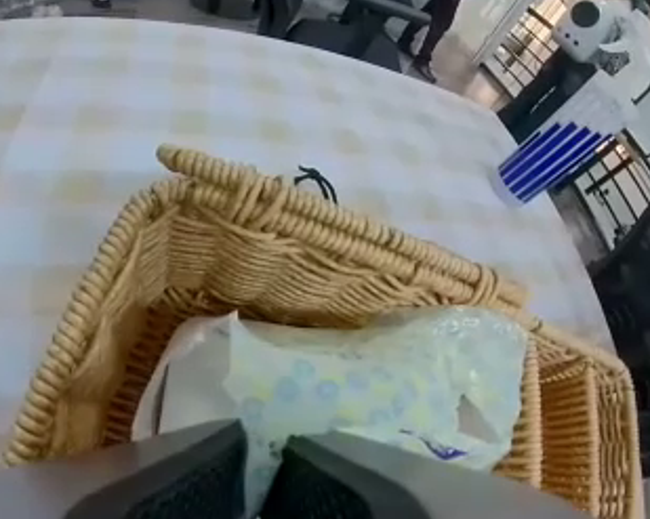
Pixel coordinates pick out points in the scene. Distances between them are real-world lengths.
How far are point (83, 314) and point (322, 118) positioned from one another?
0.289m

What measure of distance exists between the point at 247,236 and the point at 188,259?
3.2 cm

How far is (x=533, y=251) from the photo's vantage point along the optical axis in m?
0.368

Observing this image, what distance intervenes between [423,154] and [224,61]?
237mm

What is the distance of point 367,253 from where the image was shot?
0.390 feet

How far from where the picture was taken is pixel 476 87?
10.192 ft

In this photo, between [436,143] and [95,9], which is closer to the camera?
[436,143]

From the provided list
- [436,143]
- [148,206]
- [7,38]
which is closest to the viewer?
[148,206]

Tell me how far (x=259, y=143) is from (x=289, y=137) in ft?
0.105

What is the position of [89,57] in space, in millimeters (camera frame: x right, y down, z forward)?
(-210, -194, 217)

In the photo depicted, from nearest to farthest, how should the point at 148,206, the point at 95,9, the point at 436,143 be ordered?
1. the point at 148,206
2. the point at 436,143
3. the point at 95,9

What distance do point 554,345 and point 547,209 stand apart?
382 millimetres

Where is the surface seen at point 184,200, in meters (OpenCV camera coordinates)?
(-0.046, -0.020, 0.098)

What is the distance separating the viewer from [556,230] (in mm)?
432

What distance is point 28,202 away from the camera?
14.3cm

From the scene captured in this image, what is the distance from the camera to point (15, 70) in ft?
0.577

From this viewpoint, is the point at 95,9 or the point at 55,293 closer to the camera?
the point at 55,293

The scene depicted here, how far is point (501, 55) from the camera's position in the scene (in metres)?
3.644

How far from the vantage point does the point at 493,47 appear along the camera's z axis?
3.390m

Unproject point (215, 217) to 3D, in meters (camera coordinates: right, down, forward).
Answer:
(-0.037, -0.015, 0.105)

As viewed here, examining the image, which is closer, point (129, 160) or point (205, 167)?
point (205, 167)

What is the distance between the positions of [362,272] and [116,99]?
24.1cm

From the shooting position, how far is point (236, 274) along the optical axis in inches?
5.08
